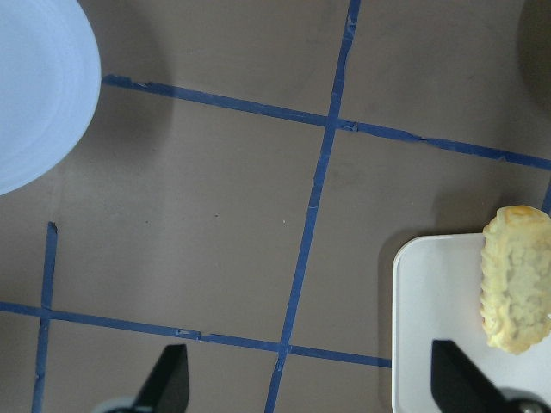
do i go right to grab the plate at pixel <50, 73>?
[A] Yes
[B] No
[B] No
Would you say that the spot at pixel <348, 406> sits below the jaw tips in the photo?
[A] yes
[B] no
[A] yes
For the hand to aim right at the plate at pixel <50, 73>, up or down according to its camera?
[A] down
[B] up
[B] up
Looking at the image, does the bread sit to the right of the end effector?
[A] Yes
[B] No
[A] Yes
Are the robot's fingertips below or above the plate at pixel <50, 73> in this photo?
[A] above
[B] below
[B] below
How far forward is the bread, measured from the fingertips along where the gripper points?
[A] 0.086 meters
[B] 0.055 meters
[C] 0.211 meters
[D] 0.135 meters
[C] 0.211 meters
